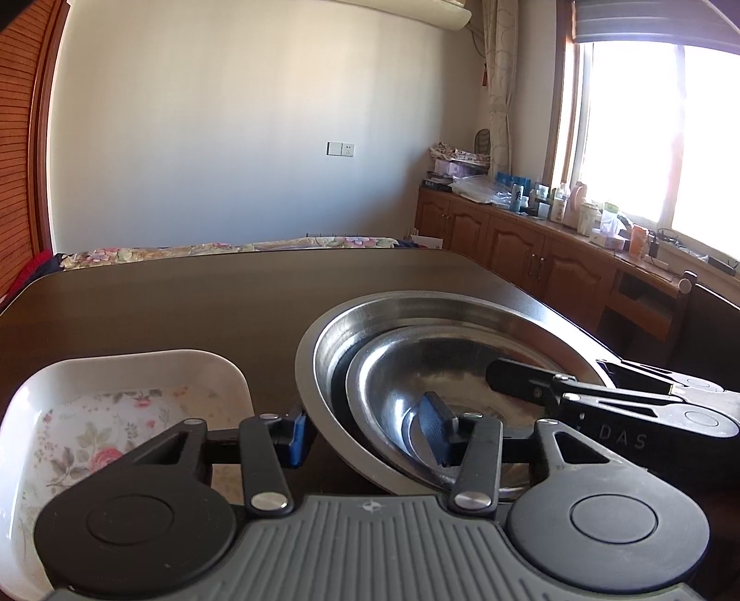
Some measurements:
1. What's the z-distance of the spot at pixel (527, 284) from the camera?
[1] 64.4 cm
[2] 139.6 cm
2
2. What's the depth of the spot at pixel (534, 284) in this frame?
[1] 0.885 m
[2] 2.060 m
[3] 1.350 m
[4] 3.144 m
3
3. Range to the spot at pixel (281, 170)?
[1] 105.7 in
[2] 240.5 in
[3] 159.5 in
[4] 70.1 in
4
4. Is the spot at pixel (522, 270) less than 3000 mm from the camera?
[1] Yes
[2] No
1
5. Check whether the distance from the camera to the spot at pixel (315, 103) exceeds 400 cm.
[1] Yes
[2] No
2
